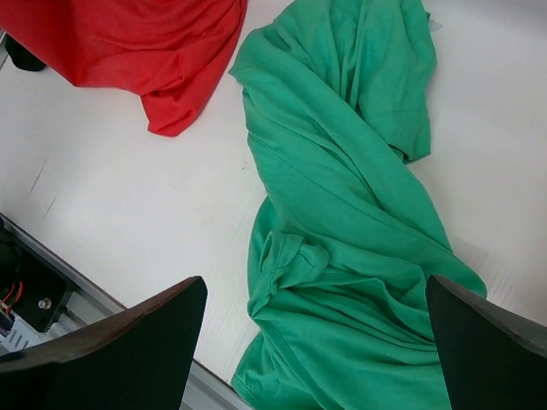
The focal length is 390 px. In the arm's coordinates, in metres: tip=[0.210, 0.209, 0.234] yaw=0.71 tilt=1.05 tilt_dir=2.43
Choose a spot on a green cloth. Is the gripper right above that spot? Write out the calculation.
Green cloth: pixel (339, 368)
Spot straight below the gripper: (372, 294)
Offset right in the picture ~ -0.028 m
Offset up in the picture ~ -0.062 m
Picture right, in the arm's axes = (cos(yaw), sin(yaw)) = (cos(0.71), sin(0.71)) = (0.758, 0.652)
Picture up, in the arm's axes = (-sin(yaw), cos(yaw)) = (-0.652, 0.758)
Move = offset right * picture right + offset up * picture up = -0.028 * (0.758, 0.652) + (-0.062) * (-0.652, 0.758) = (0.019, -0.065) m
Target = tip + move = (0.210, 0.209) + (0.019, -0.065) = (0.229, 0.144) m
Distance to move = sqrt(0.019**2 + (-0.065)**2) = 0.068 m
Lined up (within 0.02 m)? 0.068 >= 0.02, so no
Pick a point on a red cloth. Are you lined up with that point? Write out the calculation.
Red cloth: pixel (161, 49)
Spot straight below the gripper: (372, 294)
Offset right in the picture ~ -0.229 m
Offset up in the picture ~ 0.272 m
Picture right, in the arm's axes = (cos(yaw), sin(yaw)) = (cos(0.71), sin(0.71)) = (0.758, 0.652)
Picture up, in the arm's axes = (-sin(yaw), cos(yaw)) = (-0.652, 0.758)
Move = offset right * picture right + offset up * picture up = -0.229 * (0.758, 0.652) + 0.272 * (-0.652, 0.758) = (-0.351, 0.057) m
Target = tip + move = (0.210, 0.209) + (-0.351, 0.057) = (-0.141, 0.266) m
Distance to move = sqrt((-0.351)**2 + 0.057**2) = 0.356 m
Lined up (within 0.02 m)? 0.356 >= 0.02, so no
